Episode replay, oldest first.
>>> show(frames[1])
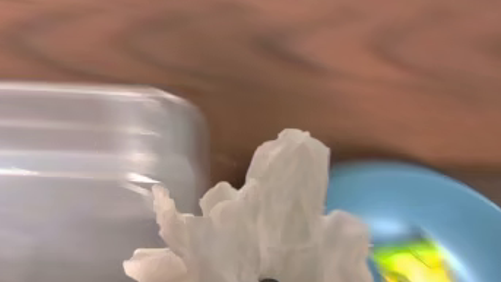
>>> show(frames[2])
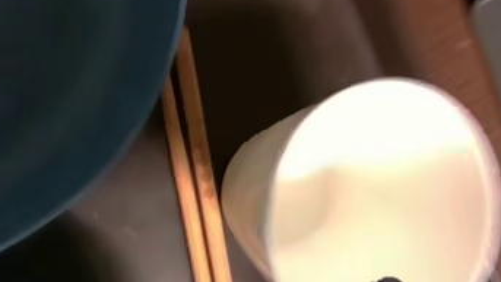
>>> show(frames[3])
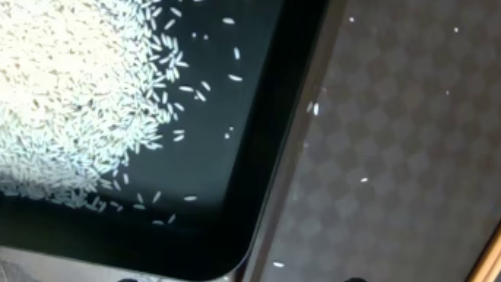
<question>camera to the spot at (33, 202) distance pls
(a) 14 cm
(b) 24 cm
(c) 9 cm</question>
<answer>(b)</answer>
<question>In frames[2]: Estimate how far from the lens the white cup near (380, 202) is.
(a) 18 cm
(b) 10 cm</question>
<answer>(a)</answer>
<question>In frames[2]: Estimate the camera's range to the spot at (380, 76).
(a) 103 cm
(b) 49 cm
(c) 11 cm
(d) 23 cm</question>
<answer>(d)</answer>
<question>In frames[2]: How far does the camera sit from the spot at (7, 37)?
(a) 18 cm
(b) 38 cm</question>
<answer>(a)</answer>
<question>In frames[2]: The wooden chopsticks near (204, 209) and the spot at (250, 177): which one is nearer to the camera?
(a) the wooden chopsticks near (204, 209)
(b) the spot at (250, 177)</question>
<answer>(b)</answer>
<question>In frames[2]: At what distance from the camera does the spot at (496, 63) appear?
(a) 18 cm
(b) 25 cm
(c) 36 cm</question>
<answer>(b)</answer>
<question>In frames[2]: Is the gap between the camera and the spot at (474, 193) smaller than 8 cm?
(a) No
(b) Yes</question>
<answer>(a)</answer>
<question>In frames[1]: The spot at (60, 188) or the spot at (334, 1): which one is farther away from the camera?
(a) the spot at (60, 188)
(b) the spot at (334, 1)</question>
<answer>(b)</answer>
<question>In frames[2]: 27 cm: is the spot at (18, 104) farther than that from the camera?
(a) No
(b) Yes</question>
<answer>(a)</answer>
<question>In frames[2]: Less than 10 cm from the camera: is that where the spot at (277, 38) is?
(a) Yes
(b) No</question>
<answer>(b)</answer>
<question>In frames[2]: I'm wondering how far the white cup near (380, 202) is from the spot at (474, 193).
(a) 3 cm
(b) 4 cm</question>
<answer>(b)</answer>
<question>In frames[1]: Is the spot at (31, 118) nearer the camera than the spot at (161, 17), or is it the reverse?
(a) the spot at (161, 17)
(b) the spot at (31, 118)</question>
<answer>(b)</answer>
